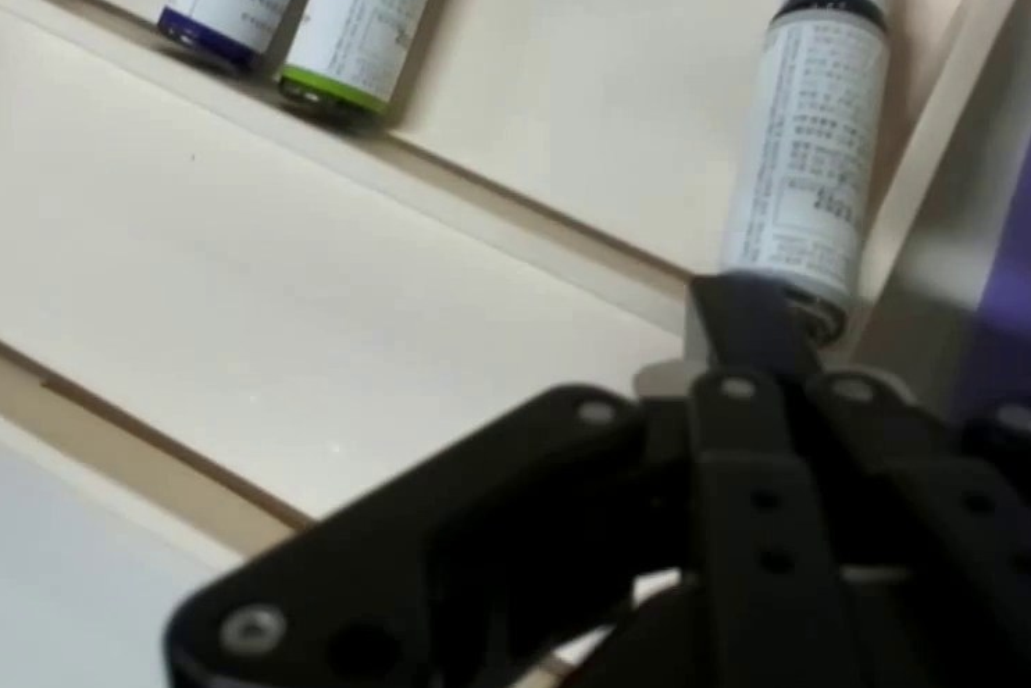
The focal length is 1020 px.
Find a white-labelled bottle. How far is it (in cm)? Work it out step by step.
Position in the image: (814, 134)
Edges: (753, 110), (879, 135)
Span in pixels = sqrt((879 - 753)**2 + (135 - 110)**2) = 128 px
Real span ~ 2.3 cm
Distance from the camera = focal length * real span / span in pixels = 1020 * 2.3 / 128 = 18.3 cm
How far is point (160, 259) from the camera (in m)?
0.246
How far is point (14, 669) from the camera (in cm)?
25.0
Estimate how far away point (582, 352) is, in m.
0.222
